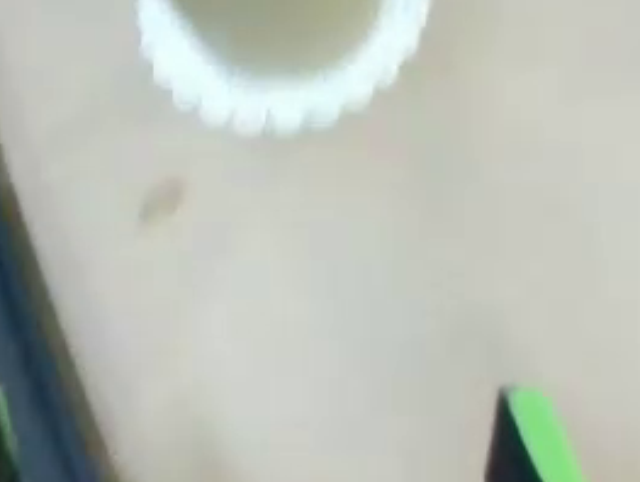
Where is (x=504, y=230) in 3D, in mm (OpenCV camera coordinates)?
(53, -3, 250)

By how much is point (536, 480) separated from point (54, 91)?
0.223 metres

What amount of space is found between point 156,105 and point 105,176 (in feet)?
0.092

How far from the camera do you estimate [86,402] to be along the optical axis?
9.96 inches

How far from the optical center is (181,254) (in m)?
0.263

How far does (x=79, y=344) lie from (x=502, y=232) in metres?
0.130

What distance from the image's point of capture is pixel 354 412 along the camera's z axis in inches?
9.60

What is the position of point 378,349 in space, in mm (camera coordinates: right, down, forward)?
(17, 30, 247)

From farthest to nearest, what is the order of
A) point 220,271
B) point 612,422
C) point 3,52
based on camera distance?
point 3,52, point 220,271, point 612,422

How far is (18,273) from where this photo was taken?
258 mm

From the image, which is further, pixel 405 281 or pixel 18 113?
pixel 18 113

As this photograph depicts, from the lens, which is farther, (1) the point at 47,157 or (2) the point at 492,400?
(1) the point at 47,157

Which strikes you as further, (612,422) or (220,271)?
(220,271)

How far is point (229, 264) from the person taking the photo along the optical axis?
260 millimetres

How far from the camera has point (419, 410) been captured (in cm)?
24.1

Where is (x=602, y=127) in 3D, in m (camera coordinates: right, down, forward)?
(0.084, -0.032, 0.253)

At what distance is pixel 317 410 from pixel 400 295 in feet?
0.130

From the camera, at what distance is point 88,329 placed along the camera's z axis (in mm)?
261

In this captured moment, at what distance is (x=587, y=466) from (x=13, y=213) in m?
0.191

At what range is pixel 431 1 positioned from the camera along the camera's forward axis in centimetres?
27.2

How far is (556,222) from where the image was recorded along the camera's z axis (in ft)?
0.815

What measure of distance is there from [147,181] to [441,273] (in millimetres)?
95

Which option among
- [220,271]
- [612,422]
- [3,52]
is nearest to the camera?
[612,422]
